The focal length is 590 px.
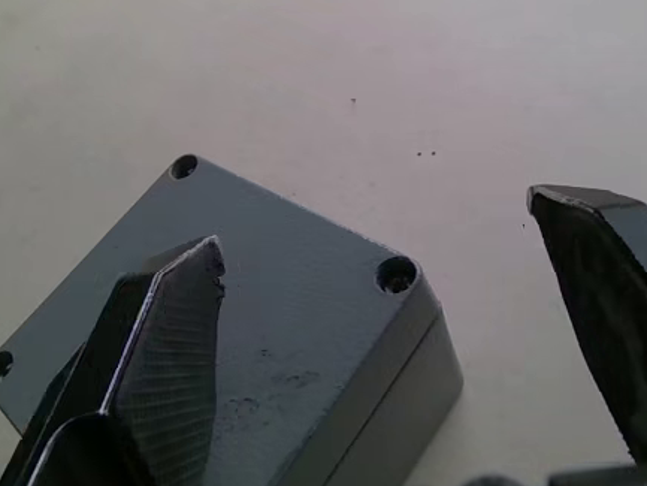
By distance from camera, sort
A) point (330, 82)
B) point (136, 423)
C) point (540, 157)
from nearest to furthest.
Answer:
point (136, 423) → point (540, 157) → point (330, 82)

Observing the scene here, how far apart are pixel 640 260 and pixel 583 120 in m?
0.128

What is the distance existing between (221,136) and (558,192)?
0.166 m

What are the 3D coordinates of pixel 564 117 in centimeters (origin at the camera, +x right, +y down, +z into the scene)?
(7.8, -4.0, 18.4)

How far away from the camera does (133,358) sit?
69 millimetres

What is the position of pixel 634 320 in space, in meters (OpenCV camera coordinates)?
(0.037, 0.009, 0.070)

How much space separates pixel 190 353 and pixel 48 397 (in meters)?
0.022

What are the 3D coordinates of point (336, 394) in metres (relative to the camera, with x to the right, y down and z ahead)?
(0.002, 0.026, 0.103)

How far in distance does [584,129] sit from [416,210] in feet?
0.193

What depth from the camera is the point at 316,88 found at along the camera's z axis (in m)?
0.230

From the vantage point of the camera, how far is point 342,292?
0.114 metres

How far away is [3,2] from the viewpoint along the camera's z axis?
14.63 inches

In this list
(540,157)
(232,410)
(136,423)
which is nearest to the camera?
(136,423)

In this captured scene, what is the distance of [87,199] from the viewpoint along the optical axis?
0.241m

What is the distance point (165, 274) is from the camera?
0.271ft

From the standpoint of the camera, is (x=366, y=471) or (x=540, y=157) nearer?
(x=366, y=471)

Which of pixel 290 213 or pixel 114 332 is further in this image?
pixel 290 213

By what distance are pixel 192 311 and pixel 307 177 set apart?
0.124 m

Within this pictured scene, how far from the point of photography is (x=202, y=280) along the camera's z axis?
0.317 feet

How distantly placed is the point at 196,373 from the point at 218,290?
2.0 cm

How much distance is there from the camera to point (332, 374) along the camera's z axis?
0.105 m

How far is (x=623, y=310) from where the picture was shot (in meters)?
0.072
